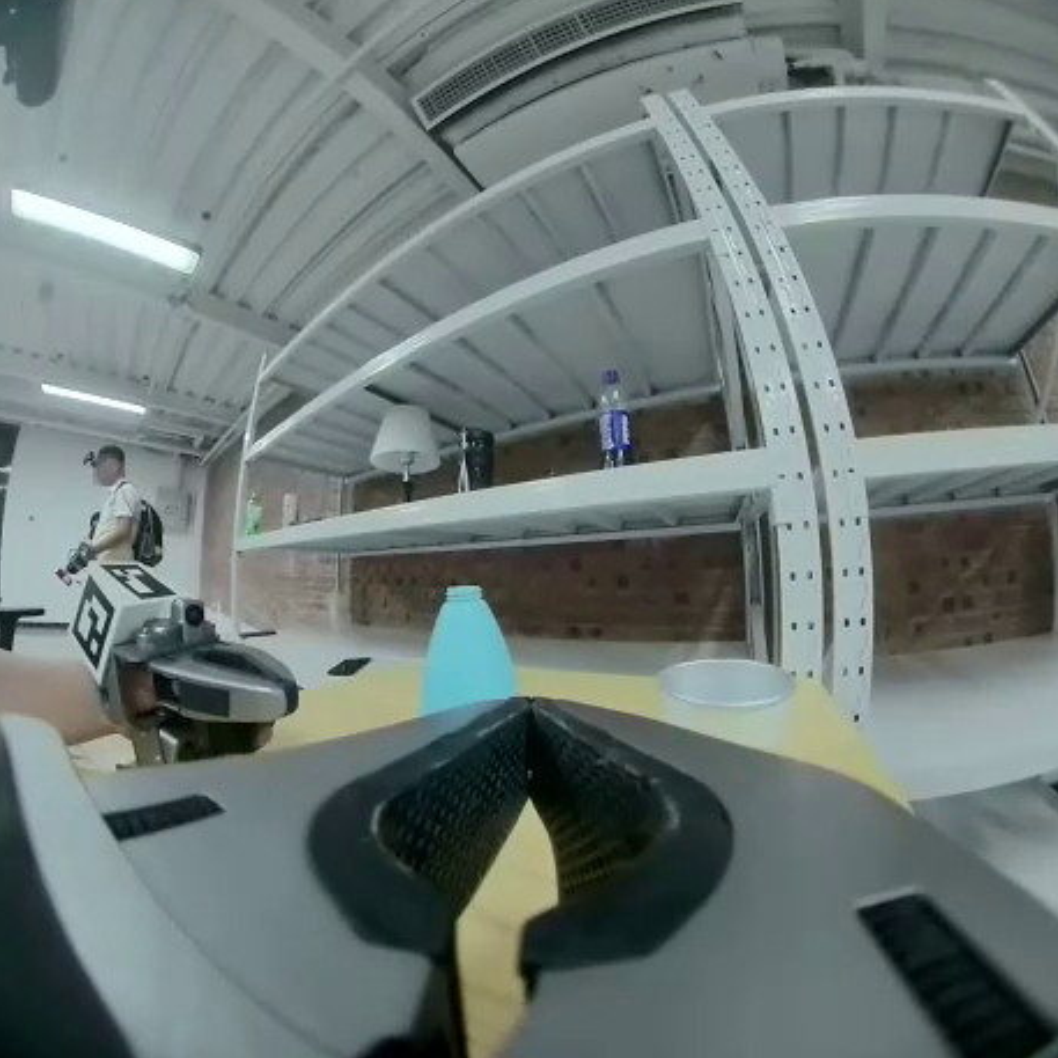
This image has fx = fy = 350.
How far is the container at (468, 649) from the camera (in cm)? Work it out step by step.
Real size: about 5.6 cm
Edge pixels: (427, 652), (504, 636)
Size in pixels = sqrt((504 - 427)^2 + (652 - 636)^2) = 79 px
Depth = focal length * real size / size in pixels = 350 * 5.6 / 79 = 24.8 cm
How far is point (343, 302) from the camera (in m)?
1.018
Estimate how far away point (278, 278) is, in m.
1.803
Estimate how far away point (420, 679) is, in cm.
46.9
